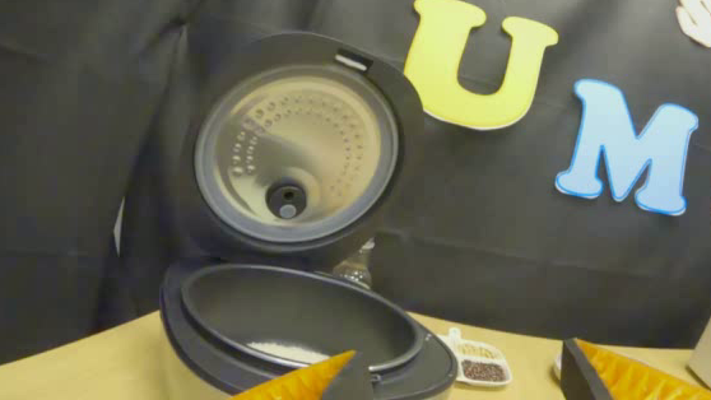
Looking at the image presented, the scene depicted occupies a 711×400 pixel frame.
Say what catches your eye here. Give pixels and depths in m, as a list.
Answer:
- rice cooker (398, 380): 0.278 m

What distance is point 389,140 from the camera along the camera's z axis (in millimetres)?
440

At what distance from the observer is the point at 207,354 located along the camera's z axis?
239 mm

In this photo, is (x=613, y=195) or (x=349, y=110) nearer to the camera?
(x=349, y=110)

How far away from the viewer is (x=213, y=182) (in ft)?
1.28

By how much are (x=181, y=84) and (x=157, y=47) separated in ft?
0.38

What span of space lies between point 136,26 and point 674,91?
4.261 feet

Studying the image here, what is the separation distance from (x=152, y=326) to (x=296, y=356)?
233mm

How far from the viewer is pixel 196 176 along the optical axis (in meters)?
0.37

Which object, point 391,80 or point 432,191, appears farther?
point 432,191

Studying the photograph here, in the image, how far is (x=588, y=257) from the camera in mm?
842

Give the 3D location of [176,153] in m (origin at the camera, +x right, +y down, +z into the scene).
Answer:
(-0.410, -0.103, 0.853)

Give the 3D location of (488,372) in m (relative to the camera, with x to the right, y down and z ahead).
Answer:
(0.186, 0.313, 0.561)

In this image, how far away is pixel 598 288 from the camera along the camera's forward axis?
0.84 m

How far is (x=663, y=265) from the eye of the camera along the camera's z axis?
81.3 centimetres

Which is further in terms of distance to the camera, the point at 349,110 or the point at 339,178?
the point at 339,178

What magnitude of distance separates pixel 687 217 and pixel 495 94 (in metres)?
0.64

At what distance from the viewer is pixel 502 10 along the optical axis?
834mm
